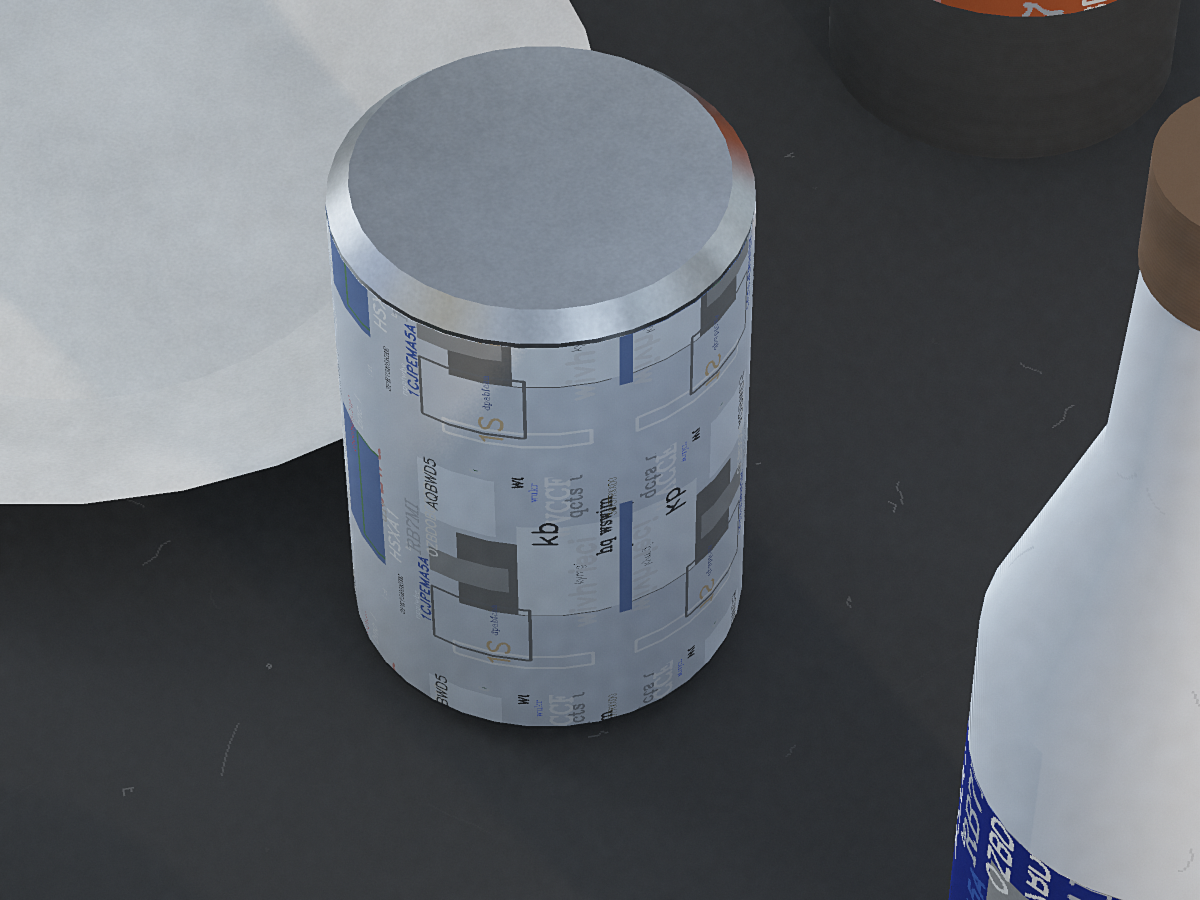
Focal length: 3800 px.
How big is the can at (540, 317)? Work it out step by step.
Real size ≈ 12.6 cm
Endpoints: (540, 47), (540, 728)
Size in the image = 728 − 47 = 681 px
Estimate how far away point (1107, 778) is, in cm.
52.4
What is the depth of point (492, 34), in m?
0.816
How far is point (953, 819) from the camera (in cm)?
69.3
